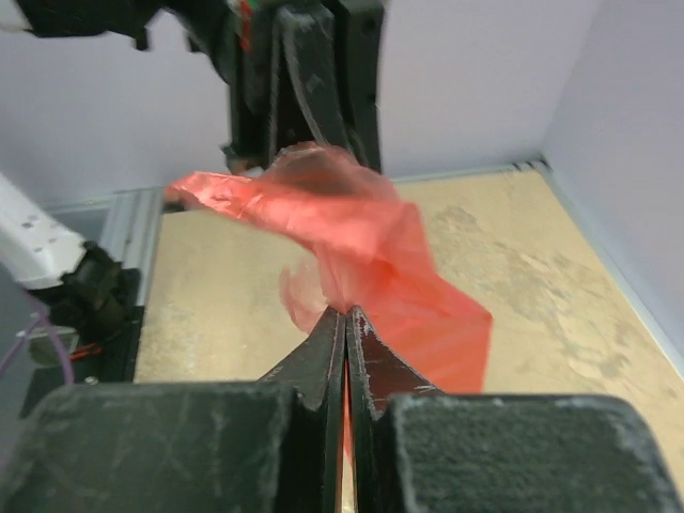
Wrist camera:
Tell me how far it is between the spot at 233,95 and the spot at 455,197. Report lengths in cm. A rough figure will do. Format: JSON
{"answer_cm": 61}
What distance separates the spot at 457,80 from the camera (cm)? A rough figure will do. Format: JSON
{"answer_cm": 71}
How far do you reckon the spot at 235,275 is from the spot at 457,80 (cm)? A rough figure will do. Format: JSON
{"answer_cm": 49}
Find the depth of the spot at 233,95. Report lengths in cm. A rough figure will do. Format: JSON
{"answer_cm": 21}
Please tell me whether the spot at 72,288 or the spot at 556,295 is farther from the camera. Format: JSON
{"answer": "spot at 556,295"}
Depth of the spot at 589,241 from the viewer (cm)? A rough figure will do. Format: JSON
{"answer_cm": 69}
